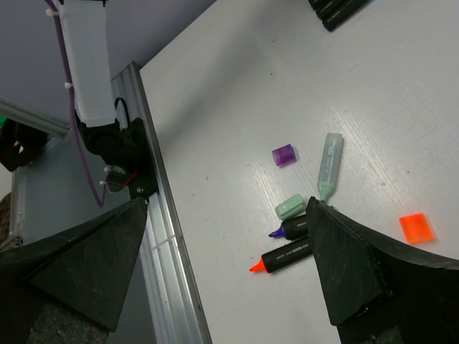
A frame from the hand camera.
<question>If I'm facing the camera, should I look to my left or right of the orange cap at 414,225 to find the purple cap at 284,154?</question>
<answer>right</answer>
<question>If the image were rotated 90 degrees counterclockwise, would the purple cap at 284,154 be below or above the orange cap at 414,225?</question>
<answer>below</answer>
